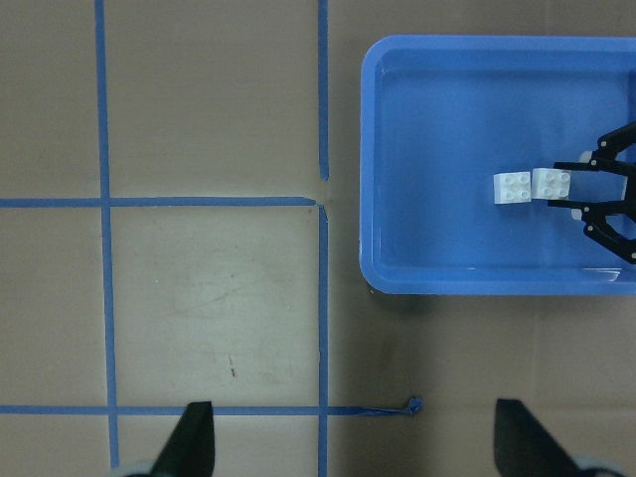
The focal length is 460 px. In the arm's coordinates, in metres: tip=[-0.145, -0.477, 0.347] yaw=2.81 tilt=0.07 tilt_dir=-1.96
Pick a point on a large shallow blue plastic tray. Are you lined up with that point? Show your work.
Large shallow blue plastic tray: pixel (460, 109)
Going straight down, the gripper lands at: (333, 277)
Offset right in the picture ~ 0.141 m
Offset up in the picture ~ 0.178 m
Picture right, in the arm's axes = (cos(yaw), sin(yaw)) = (cos(2.81), sin(2.81)) = (-0.946, 0.326)
Picture up, in the arm's axes = (-sin(yaw), cos(yaw)) = (-0.326, -0.946)
Move = offset right * picture right + offset up * picture up = 0.141 * (-0.946, 0.326) + 0.178 * (-0.326, -0.946) = (-0.191, -0.122) m
New position = tip + move = (-0.145, -0.477) + (-0.191, -0.122) = (-0.336, -0.599) m
Length of the move = sqrt((-0.191)**2 + (-0.122)**2) = 0.227 m
Lined up (within 0.02 m)? 0.227 >= 0.02, so no
